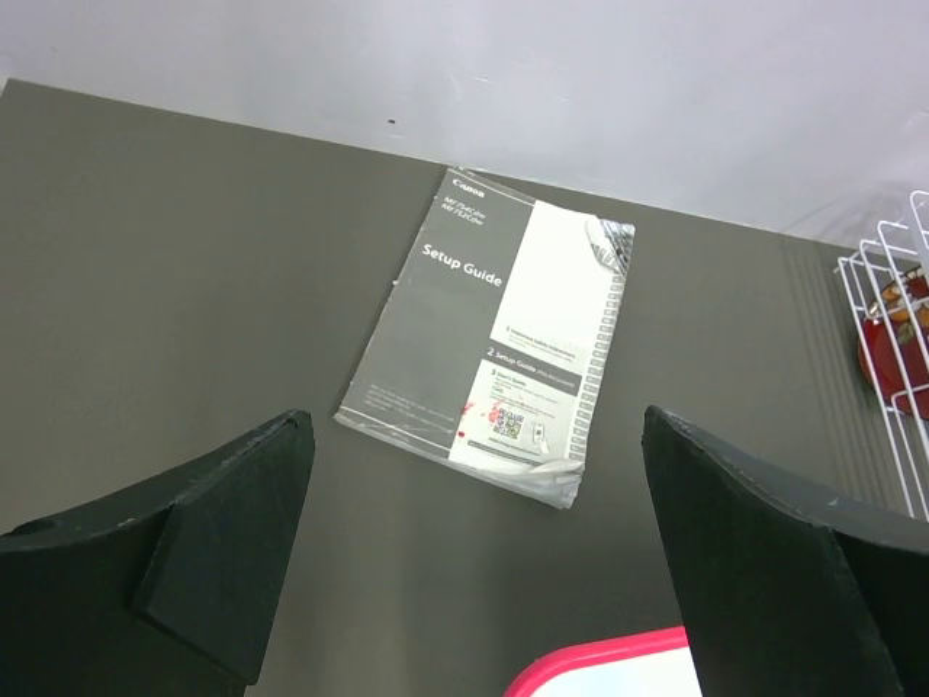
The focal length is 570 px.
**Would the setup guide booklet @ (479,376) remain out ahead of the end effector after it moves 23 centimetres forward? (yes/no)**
no

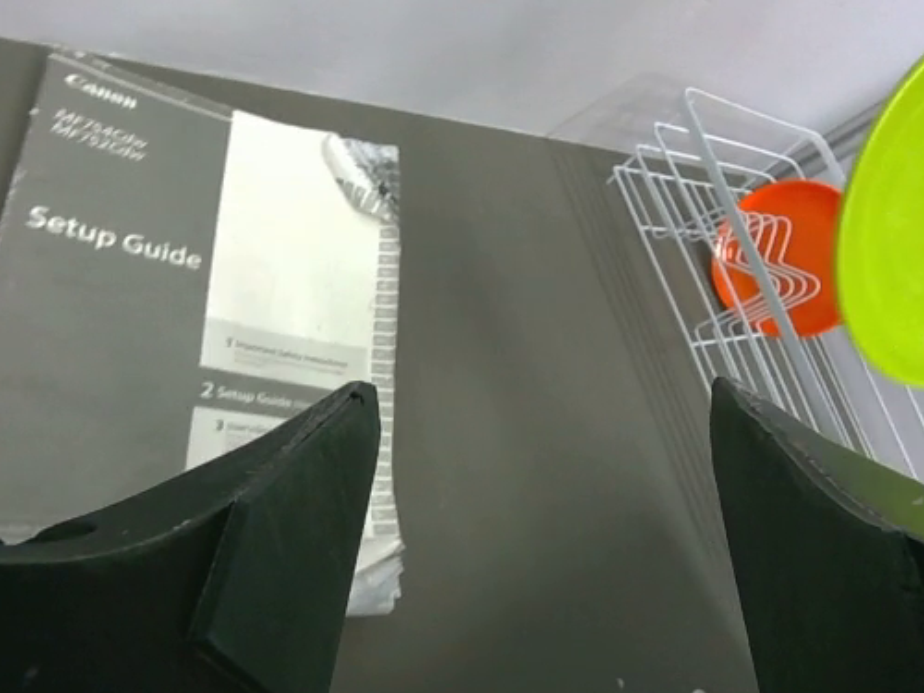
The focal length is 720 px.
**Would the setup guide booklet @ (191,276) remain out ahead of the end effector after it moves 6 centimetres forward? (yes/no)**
yes

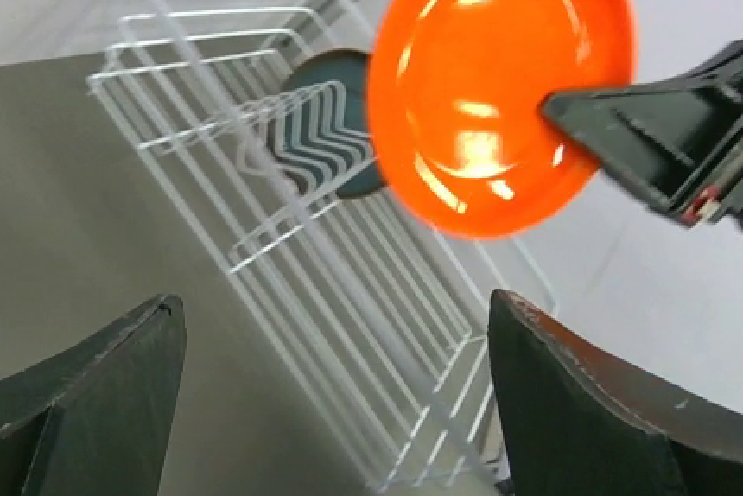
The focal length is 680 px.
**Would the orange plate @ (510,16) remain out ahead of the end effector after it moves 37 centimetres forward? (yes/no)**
no

